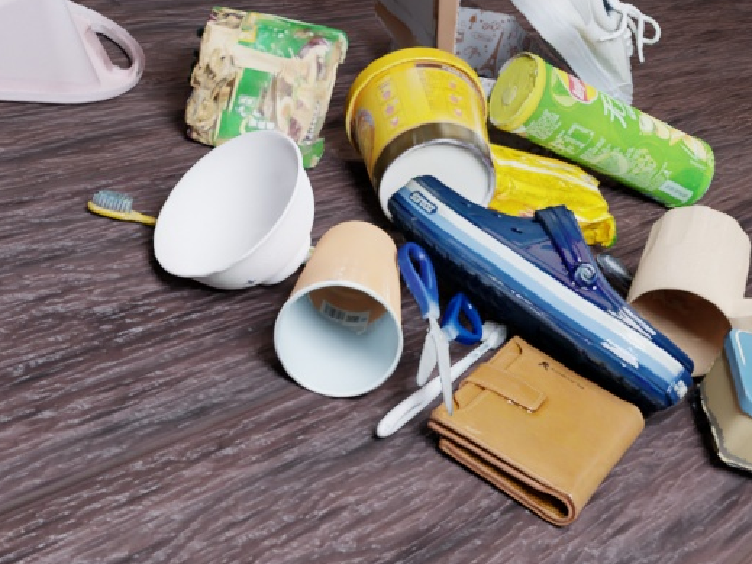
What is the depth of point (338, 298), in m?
0.820
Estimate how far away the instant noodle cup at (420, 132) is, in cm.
106.1
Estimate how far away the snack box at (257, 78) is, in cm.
109.5
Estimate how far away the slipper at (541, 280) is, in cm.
92.7
